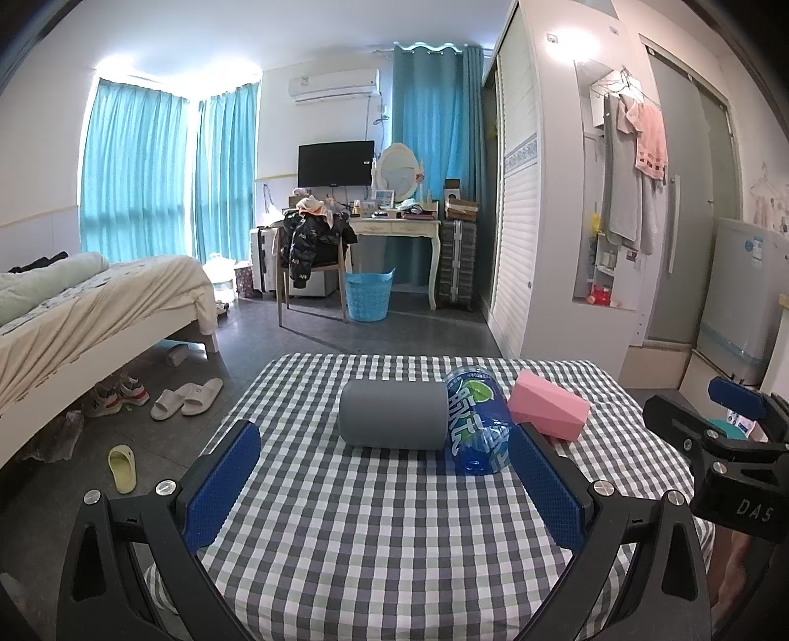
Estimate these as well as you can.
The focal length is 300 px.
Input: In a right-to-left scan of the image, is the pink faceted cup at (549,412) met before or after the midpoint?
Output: before
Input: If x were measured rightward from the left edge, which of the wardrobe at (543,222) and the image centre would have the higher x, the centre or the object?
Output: the object
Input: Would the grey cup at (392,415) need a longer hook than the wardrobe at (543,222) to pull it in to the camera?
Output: no
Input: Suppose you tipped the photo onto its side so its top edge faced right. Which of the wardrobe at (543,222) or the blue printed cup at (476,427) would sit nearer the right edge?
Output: the wardrobe
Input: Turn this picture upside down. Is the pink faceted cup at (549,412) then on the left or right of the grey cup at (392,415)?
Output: left
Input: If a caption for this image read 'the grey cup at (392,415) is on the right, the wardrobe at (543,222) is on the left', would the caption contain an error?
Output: yes
